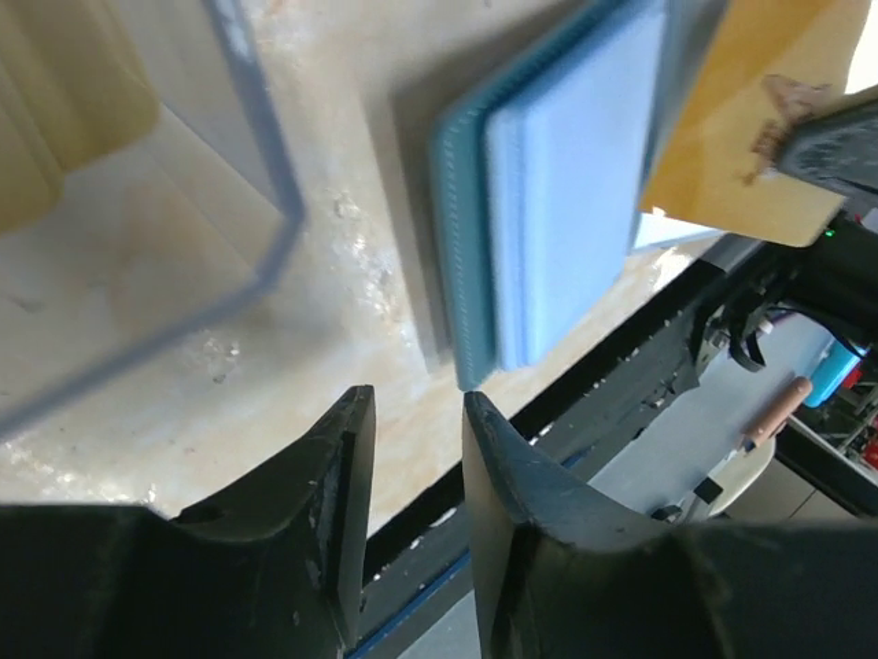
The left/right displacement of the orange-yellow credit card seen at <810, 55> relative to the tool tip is 10 centimetres to the right.
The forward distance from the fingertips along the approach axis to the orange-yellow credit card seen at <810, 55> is 7 centimetres.
